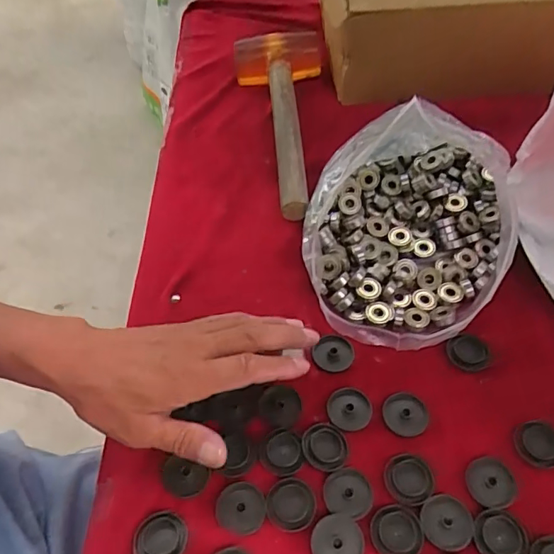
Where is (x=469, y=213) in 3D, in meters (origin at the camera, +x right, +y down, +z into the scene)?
(0.178, -0.059, 0.466)

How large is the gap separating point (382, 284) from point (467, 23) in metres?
0.336

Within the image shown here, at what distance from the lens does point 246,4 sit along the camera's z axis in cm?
76.7

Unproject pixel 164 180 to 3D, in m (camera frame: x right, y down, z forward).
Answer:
(-0.118, -0.102, 0.528)

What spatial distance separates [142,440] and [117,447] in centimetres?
3.9

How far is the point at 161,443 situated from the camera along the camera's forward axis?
324 mm

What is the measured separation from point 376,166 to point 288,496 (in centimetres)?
30.8

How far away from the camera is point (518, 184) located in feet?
1.443

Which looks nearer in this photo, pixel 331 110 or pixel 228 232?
pixel 228 232

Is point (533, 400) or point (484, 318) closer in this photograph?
point (533, 400)

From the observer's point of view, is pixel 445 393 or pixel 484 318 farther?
pixel 484 318

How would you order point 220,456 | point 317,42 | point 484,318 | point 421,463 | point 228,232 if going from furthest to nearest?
point 317,42 > point 228,232 > point 484,318 > point 421,463 > point 220,456

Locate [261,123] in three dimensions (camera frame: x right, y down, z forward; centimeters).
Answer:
(-1.8, -18.1, 59.3)

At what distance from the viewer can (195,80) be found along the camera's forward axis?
25.73 inches

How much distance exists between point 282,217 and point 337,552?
0.298 m

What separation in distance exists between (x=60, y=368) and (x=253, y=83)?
454mm

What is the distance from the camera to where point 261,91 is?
65.9 cm

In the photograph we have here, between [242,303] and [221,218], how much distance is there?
0.333 ft

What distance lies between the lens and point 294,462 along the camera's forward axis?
1.162ft

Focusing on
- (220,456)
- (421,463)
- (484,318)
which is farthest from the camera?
(484,318)

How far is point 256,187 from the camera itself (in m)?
0.536

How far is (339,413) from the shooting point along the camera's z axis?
37.7cm

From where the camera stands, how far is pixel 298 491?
0.345 m
